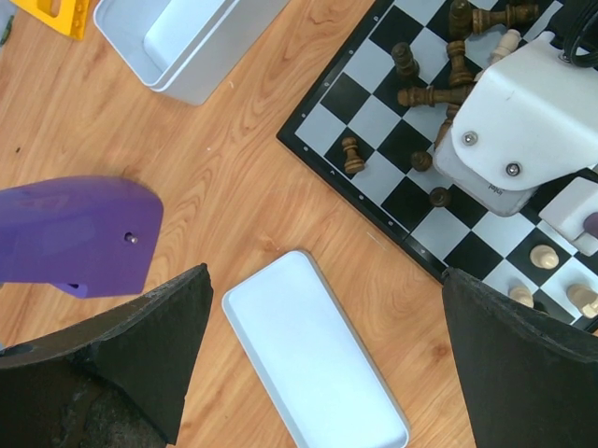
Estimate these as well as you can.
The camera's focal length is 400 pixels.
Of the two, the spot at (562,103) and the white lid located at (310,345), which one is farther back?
the white lid located at (310,345)
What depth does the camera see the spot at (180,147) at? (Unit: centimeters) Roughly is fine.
around 41 cm
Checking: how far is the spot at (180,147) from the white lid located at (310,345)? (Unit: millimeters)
around 231 mm
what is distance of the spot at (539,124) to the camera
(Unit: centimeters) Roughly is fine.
around 13 cm
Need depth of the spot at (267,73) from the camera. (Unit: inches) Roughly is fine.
around 15 in
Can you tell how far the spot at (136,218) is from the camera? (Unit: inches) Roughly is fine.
around 16 in
